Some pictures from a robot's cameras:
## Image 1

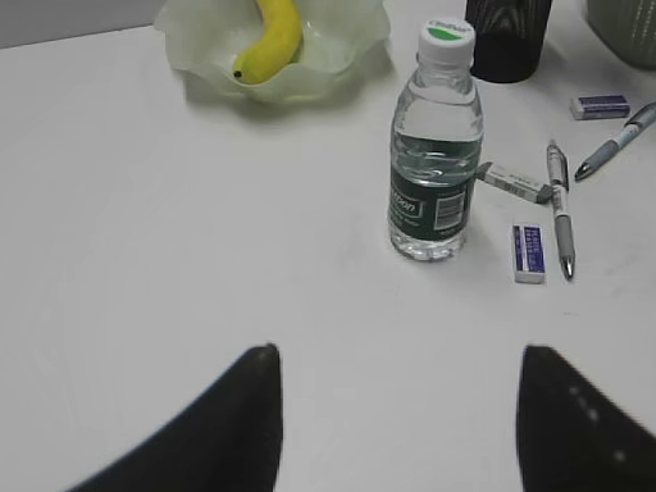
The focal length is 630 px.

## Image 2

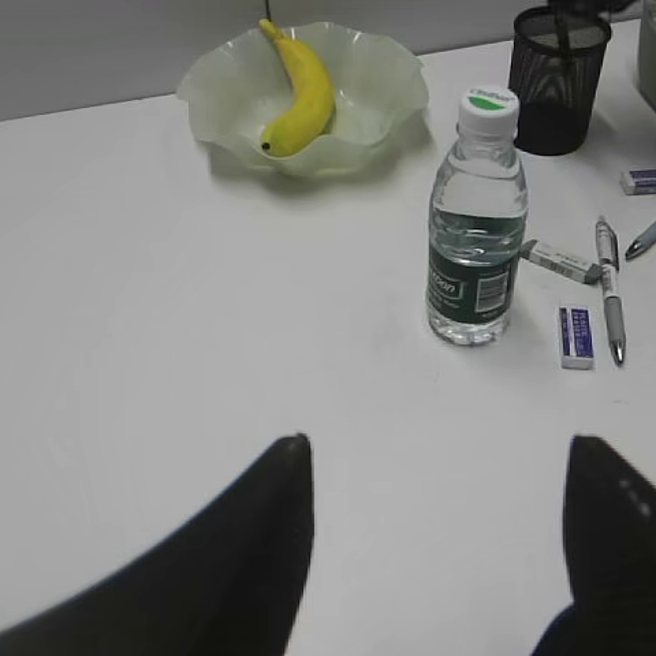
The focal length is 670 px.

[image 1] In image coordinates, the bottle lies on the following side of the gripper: right.
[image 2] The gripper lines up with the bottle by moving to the right.
